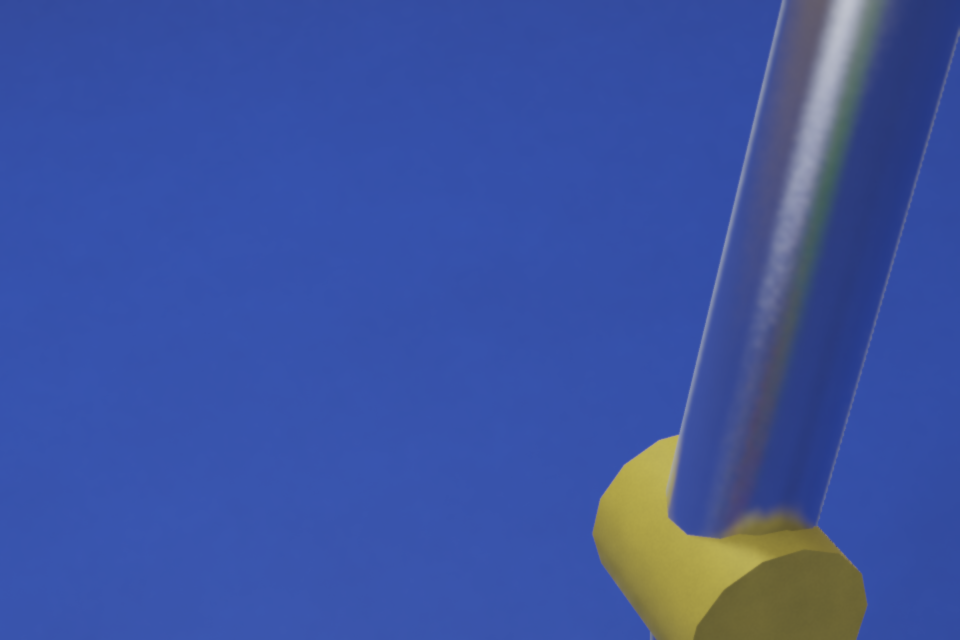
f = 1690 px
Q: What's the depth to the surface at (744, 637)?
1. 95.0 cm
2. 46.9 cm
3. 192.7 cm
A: 2. 46.9 cm
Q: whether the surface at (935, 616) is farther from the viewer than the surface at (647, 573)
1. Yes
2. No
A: 1. Yes
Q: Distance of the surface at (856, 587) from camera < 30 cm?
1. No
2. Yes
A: 1. No
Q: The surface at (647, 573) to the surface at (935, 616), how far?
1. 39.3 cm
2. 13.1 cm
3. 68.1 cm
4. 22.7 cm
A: 4. 22.7 cm
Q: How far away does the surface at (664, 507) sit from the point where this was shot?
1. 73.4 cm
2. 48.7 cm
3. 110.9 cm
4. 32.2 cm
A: 2. 48.7 cm
